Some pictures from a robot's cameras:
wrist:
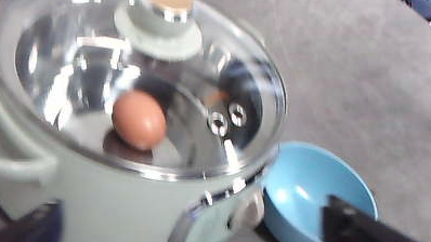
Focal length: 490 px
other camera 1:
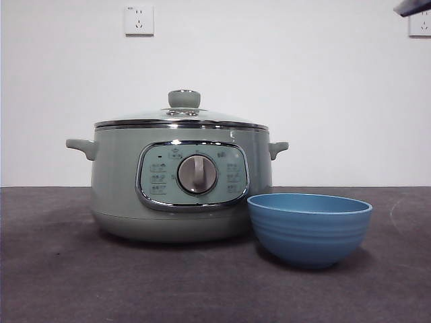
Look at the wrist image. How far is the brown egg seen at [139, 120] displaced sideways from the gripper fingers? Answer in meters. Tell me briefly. About 0.048 m to the left.
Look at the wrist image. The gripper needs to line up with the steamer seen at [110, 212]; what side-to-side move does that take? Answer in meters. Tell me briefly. Around 0.057 m to the left.
